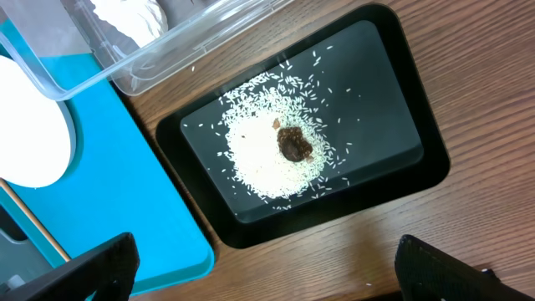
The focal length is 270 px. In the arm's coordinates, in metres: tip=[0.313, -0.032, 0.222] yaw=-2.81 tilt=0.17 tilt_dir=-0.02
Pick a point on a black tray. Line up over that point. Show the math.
Black tray: pixel (396, 165)
Spot straight below the gripper: (298, 108)
Gap right in the picture ≈ 0.114 m
Gap up in the picture ≈ -0.062 m
Picture right, in the arm's axes = (cos(yaw), sin(yaw)) = (cos(-2.81), sin(-2.81)) = (-0.946, -0.326)
Picture up, in the arm's axes = (-sin(yaw), cos(yaw)) = (0.326, -0.946)
Move = gap right · picture right + gap up · picture up = 0.114 · (-0.946, -0.326) + (-0.062) · (0.326, -0.946) = (-0.128, 0.021) m
Goal = tip + move = (0.313, -0.032) + (-0.128, 0.021) = (0.185, -0.011) m
Distance to move = √((-0.128)² + 0.021²) = 0.130 m
Lined up before the move (within 0.02 m)? 0.130 ≥ 0.02, so no
